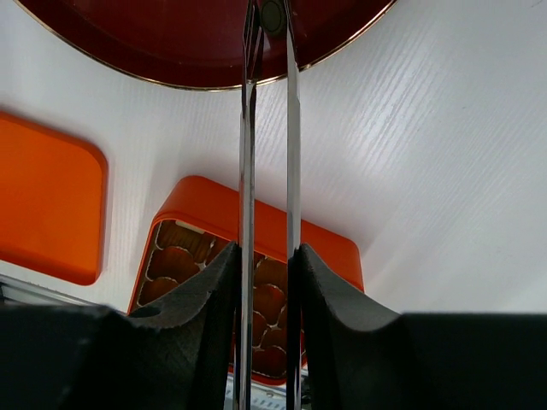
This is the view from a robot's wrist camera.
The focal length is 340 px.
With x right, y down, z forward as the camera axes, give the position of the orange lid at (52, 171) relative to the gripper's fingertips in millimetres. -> (-199, -48, 152)
